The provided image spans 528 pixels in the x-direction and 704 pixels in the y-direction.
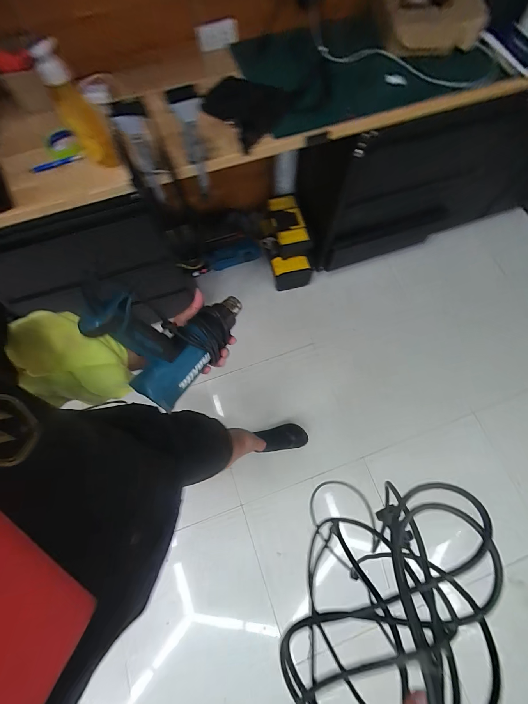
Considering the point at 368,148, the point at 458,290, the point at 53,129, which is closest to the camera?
the point at 53,129

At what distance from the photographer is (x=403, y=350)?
1494mm

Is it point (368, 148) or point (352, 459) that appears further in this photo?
point (352, 459)

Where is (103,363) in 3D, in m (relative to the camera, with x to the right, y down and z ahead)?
(-0.247, 0.018, 0.439)

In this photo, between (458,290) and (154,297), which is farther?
(458,290)

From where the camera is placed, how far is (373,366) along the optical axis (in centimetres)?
149.5

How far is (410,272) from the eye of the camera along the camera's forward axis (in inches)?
61.57

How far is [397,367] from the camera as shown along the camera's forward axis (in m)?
1.487

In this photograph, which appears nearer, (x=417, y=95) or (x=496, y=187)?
(x=417, y=95)

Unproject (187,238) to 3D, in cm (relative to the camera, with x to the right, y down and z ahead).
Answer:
(-26.0, -38.7, 97.4)

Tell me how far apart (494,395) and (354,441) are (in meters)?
0.732

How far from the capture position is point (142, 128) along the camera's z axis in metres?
0.636

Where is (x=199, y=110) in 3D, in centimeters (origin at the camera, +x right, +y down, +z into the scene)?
(-17.8, -66.5, 78.4)

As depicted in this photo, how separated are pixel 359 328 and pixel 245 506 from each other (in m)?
1.056

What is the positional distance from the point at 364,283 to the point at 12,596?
166.7 centimetres

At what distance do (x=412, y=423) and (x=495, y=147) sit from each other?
120.5 centimetres

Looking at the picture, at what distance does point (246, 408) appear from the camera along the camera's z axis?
4.661ft

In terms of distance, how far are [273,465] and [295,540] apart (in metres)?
0.315

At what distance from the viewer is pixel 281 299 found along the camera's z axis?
1.573 meters

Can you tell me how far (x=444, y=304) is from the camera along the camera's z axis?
4.859ft

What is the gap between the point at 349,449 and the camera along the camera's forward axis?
134.8 cm

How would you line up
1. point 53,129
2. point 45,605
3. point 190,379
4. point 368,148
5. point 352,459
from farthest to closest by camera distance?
point 352,459, point 368,148, point 53,129, point 190,379, point 45,605

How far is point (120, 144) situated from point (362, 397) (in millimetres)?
1359
